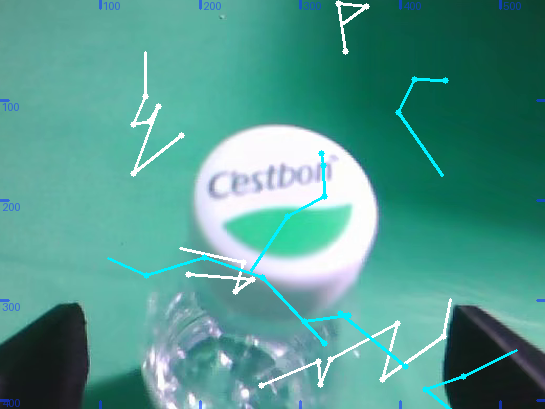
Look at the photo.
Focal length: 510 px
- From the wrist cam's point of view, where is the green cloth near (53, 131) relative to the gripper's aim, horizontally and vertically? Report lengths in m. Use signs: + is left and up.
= (0.129, 0.004)
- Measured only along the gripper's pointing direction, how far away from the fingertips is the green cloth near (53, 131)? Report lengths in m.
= 0.207
